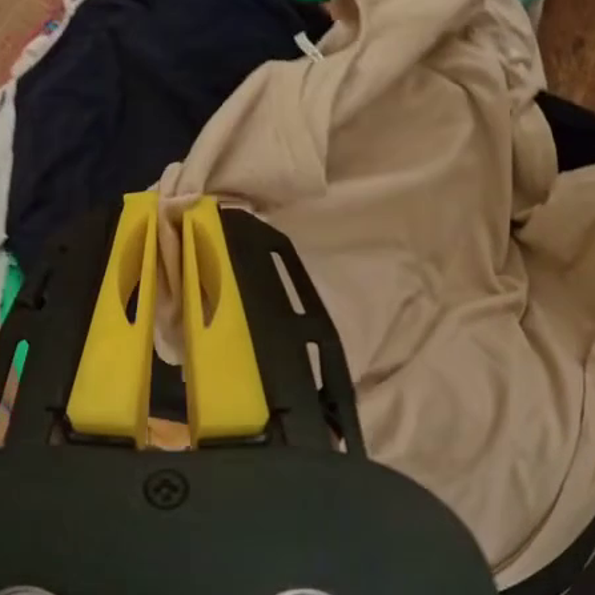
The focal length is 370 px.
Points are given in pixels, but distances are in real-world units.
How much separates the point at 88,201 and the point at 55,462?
42.4 centimetres

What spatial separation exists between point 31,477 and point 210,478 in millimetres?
28

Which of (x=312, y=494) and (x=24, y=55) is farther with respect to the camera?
(x=24, y=55)

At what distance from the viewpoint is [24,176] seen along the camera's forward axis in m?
0.404

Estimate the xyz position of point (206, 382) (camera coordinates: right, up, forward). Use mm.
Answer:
(-17, -17, 73)

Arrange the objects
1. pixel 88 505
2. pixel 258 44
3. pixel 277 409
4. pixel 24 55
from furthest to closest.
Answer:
1. pixel 24 55
2. pixel 258 44
3. pixel 277 409
4. pixel 88 505

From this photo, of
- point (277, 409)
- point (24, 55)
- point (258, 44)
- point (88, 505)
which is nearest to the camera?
point (88, 505)

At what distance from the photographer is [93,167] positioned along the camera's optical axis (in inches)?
15.84

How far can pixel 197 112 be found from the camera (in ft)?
1.307

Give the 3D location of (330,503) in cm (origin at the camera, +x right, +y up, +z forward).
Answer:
(0.7, -3.3, 5.8)

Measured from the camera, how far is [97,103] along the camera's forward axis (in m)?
0.426

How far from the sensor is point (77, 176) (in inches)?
15.57

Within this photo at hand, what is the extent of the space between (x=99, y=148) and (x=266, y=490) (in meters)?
0.488

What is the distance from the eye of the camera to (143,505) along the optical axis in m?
0.050

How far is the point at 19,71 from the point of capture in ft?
1.557

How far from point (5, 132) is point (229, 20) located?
42.9 centimetres

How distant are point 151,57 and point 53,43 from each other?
0.887 feet

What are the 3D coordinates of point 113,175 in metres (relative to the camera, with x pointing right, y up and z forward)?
(-0.224, 0.148, 0.404)

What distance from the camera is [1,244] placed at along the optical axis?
411 mm

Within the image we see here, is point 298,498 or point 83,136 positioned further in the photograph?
point 83,136

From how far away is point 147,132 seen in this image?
1.365 feet

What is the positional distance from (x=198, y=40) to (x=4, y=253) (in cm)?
42.0

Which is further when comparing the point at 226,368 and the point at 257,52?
the point at 257,52
